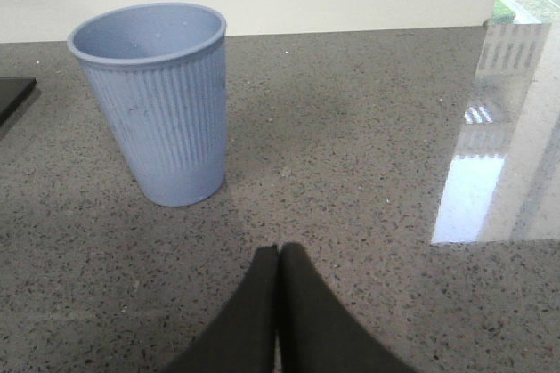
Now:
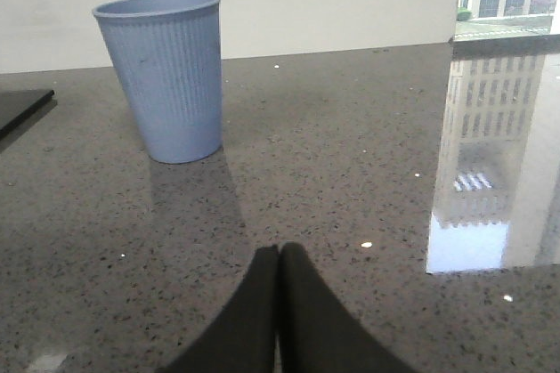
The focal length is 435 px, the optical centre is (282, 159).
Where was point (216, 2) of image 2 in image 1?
[222, 33]
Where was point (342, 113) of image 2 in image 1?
[362, 135]
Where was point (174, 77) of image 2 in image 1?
[169, 126]
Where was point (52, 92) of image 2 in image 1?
[33, 81]
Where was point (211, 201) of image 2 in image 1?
[212, 273]
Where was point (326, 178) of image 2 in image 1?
[344, 243]
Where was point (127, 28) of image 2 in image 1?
[111, 75]
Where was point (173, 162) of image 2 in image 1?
[169, 205]
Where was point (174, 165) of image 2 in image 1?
[170, 208]
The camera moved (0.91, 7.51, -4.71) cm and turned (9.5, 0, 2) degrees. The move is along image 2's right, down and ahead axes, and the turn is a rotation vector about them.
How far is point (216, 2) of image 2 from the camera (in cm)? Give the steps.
Match in image 1: (222, 33)
Lens distortion: small
Without the rotation = (222, 33) rotated by (-9.5, 0, -2) degrees = (221, 110)
Disparity in y = 110 - 2 = 108 px
Pixels from centre = 110 - 159 = -49 px
Depth = (focal length * move down - pixels from centre * move ahead) / disparity = (435 * 7.51 - (-49) * (-4.71)) / 108 = (3266.85 - 230.79) / 108 = 3036.06 / 108 = 28.1 cm
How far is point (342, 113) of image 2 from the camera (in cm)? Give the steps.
Match in image 1: (362, 135)
Lens distortion: small
Without the rotation = (362, 135) rotated by (-9.5, 0, -2) degrees = (363, 205)
Disparity in y = 205 - 113 = 92 px
Pixels from centre = 205 - 159 = 46 px
Depth = (focal length * move down - pixels from centre * move ahead) / disparity = (435 * 7.51 - 46 * (-4.71)) / 92 = (3266.85 - (-216.66)) / 92 = 3483.51 / 92 = 37.9 cm
